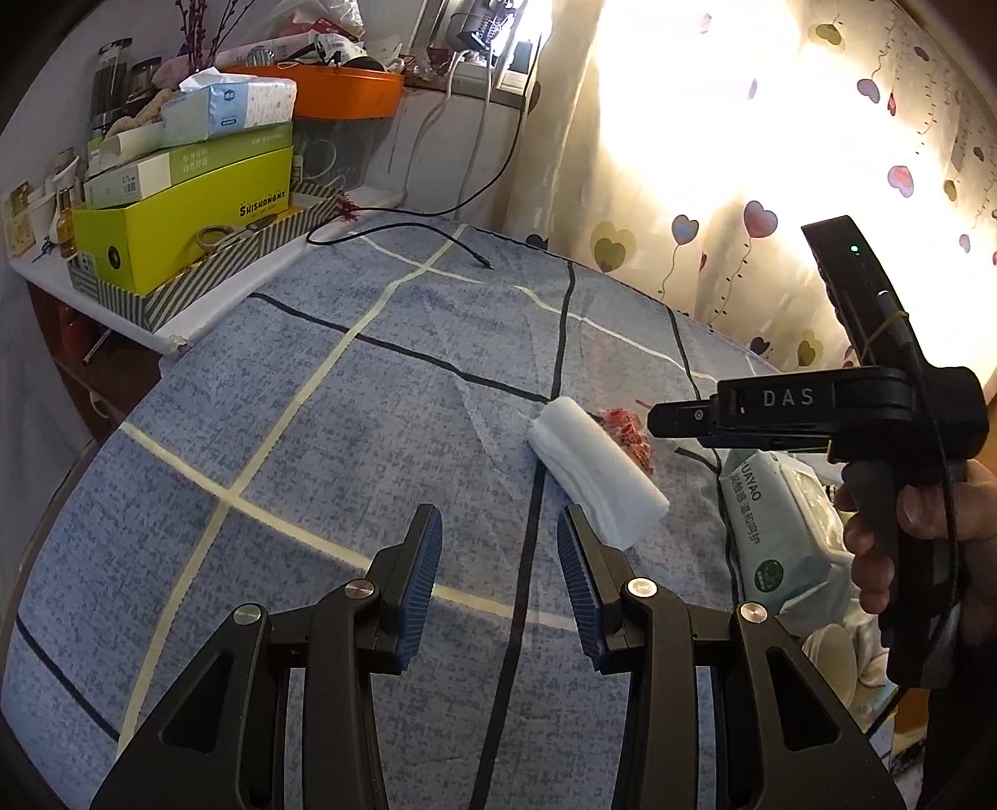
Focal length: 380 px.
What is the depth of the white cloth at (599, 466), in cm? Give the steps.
Real size ≈ 4.3 cm
Opposite edges: (568, 494), (621, 448)
Apparent size = √((621 - 568)² + (494 - 448)²) = 70 px
Distance from the camera = focal length × real size / apparent size = 380 × 4.3 / 70 = 23.3 cm
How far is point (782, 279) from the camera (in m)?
0.490
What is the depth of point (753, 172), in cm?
41.8
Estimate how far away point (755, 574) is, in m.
0.212
